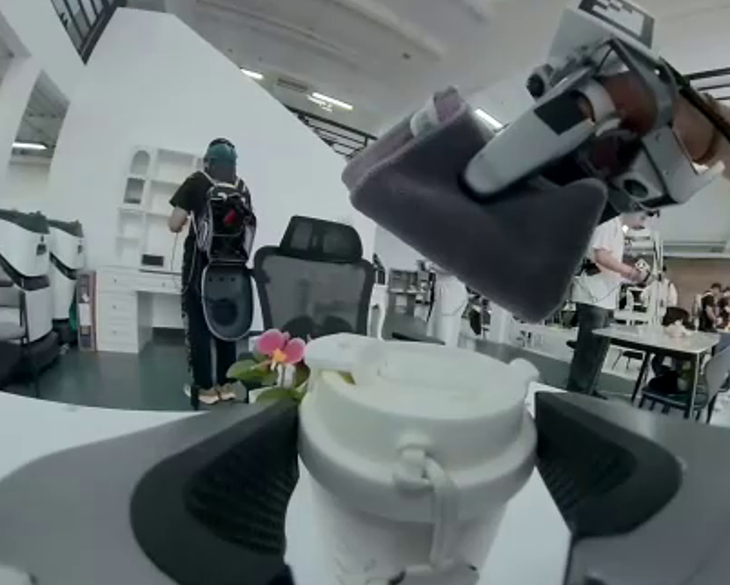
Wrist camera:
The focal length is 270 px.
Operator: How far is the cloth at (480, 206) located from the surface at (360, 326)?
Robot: 109 cm
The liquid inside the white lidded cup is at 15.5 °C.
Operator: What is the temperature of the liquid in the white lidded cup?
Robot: The liquid in the cup is at 15.5 °C.
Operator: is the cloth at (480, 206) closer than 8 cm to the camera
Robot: no
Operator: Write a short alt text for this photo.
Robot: Robot grippers handle a white cup and a grey cloth in a bright, busy workspace with people in the background.
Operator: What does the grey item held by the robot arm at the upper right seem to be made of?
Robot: Soft fabric
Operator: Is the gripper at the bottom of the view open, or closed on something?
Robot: It is closed around a white lidded cup.
